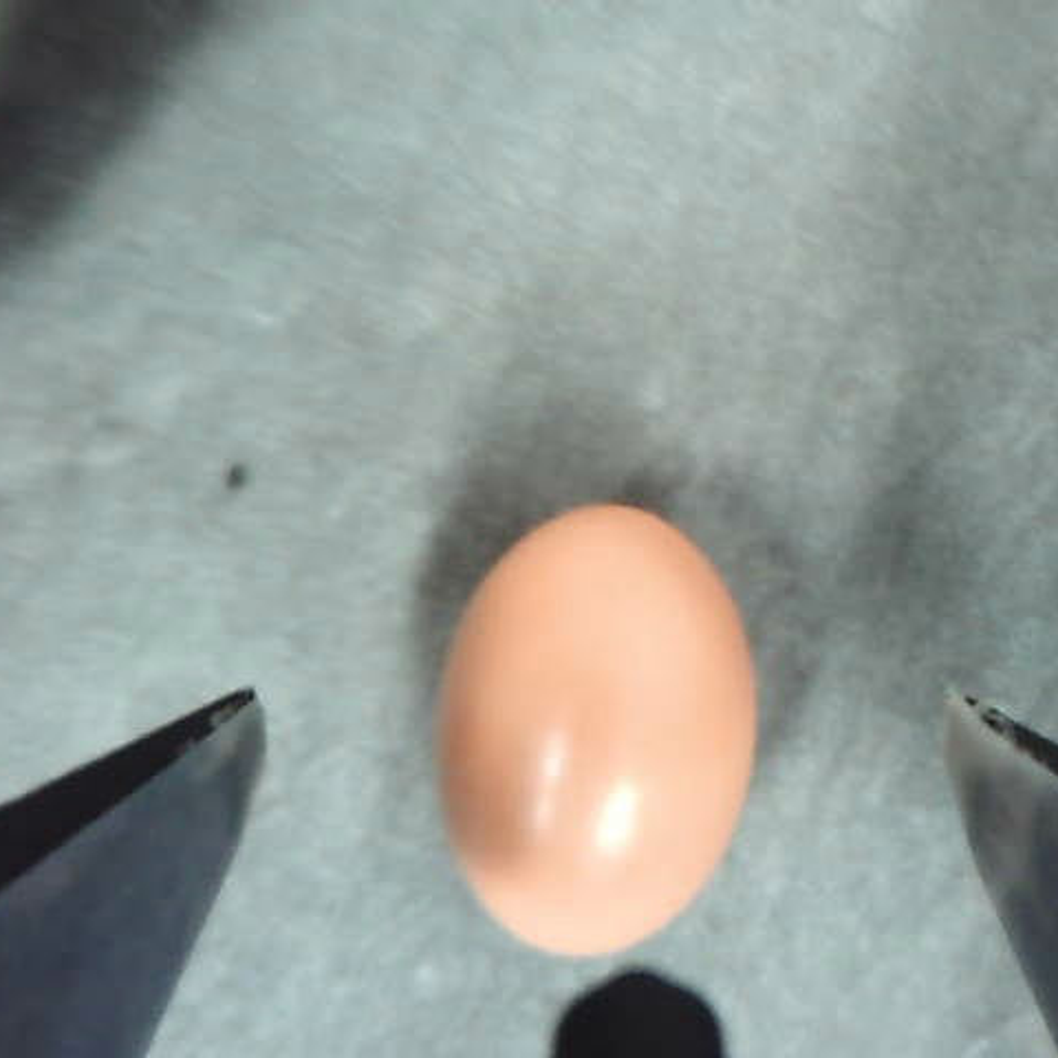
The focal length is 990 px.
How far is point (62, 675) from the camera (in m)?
0.161
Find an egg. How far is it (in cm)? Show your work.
Position in the image: (598, 730)
Opposite edges: (598, 505), (598, 953)
Size in pixels = 953 - 505 = 448 px
Real size ≈ 5.8 cm
Depth = focal length × real size / size in pixels = 990 × 5.8 / 448 = 12.8 cm
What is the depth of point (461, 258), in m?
0.160
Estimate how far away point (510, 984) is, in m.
0.156
